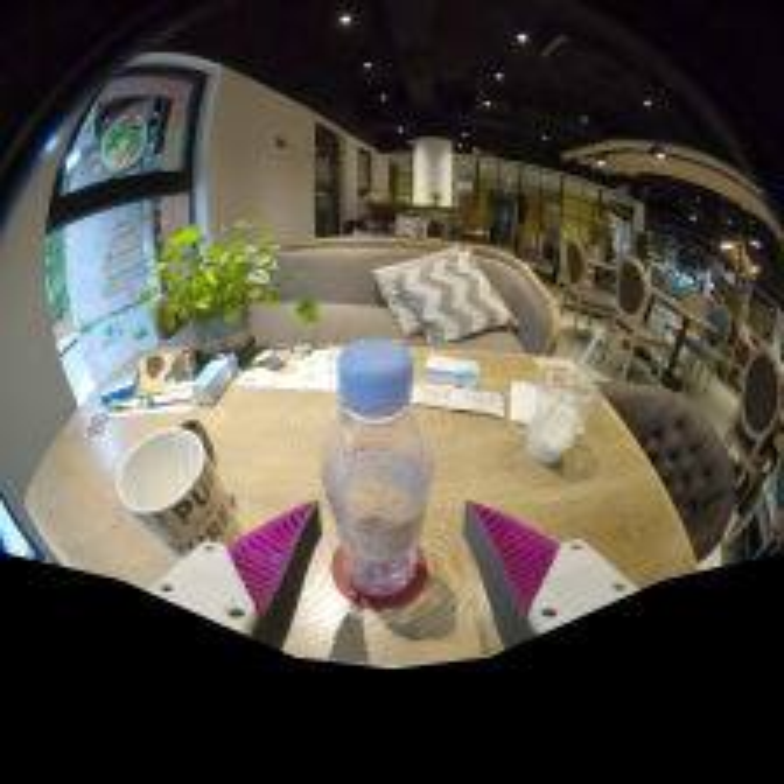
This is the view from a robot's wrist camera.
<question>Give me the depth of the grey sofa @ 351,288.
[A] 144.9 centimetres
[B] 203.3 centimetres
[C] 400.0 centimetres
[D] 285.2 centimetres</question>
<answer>[A]</answer>
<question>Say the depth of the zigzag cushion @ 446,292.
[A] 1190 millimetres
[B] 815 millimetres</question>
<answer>[A]</answer>
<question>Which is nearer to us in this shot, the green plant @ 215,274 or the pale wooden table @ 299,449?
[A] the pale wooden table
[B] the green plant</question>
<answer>[A]</answer>
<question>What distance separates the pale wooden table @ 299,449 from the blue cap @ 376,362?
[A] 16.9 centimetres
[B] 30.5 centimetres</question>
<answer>[B]</answer>
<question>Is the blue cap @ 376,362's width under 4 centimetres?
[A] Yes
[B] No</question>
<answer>[A]</answer>
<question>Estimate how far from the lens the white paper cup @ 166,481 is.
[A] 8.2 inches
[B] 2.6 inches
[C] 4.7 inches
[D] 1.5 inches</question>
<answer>[A]</answer>
